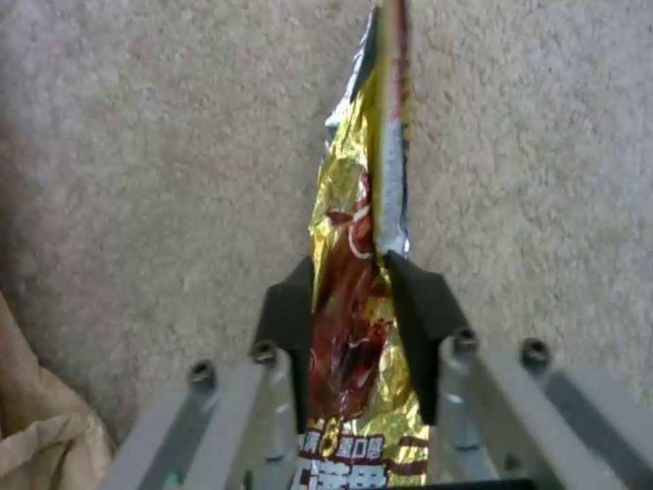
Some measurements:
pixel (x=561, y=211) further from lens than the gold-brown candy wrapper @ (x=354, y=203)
Yes
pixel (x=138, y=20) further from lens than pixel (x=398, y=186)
Yes
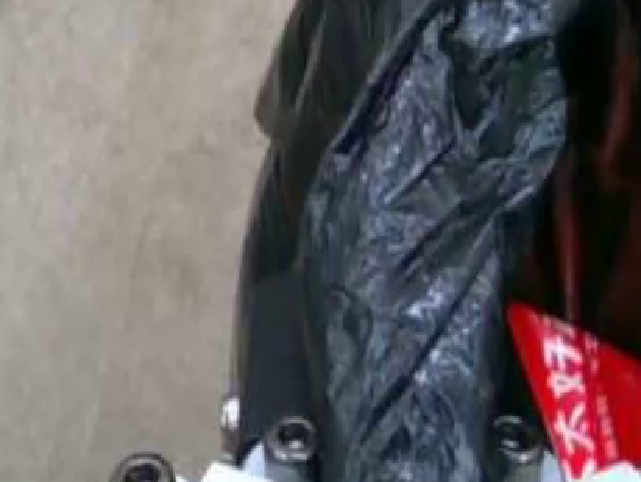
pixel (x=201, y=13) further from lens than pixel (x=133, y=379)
Yes
